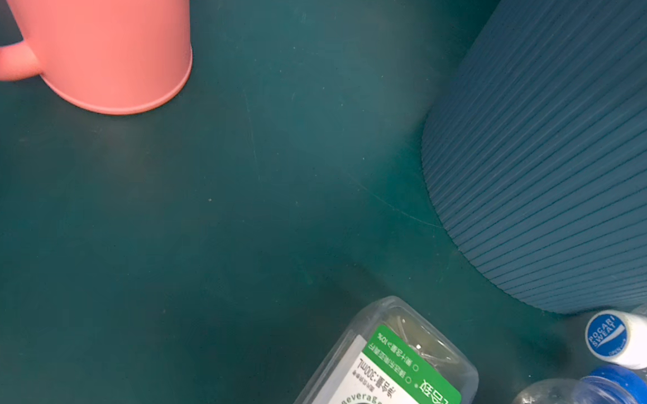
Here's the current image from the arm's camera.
Prompt: Measure pixel column 332, row 2 to pixel column 61, row 175, straight line. (in inches) No need to be exact.
Response: 9 in

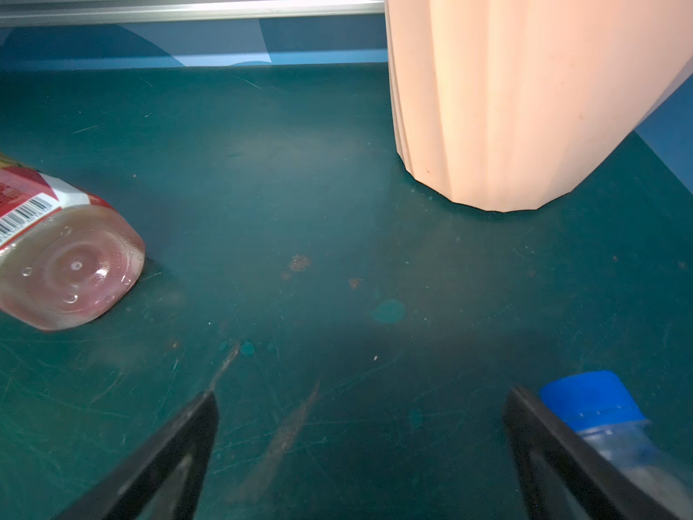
Prompt: Measure pixel column 561, row 438 to pixel column 541, row 131, straight line. (in inches) No need to be exact.
Response: 6 in

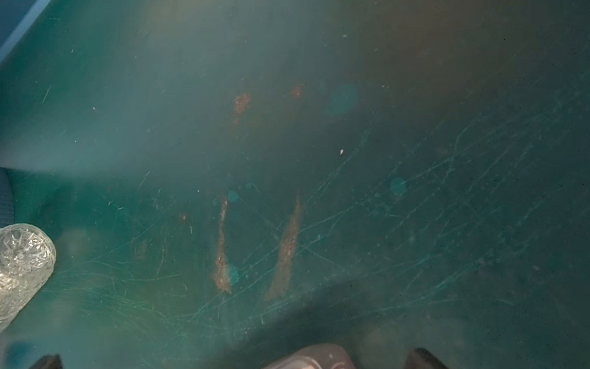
Prompt: Measure pixel column 91, row 20 to pixel column 268, row 245, straight line. (in inches) No need to be exact.
Response: 13 in

